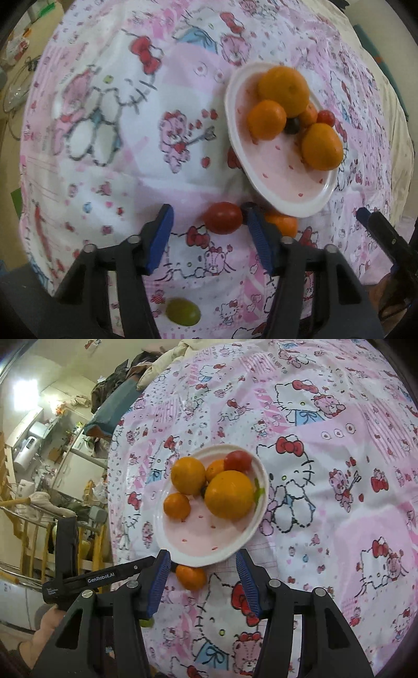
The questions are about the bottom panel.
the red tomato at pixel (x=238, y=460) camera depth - 20.0 cm
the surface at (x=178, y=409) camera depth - 40.6 cm
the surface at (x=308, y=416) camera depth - 17.2 cm
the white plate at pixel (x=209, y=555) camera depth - 19.7 cm
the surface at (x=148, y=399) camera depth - 45.2 cm
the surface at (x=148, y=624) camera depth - 21.5 cm
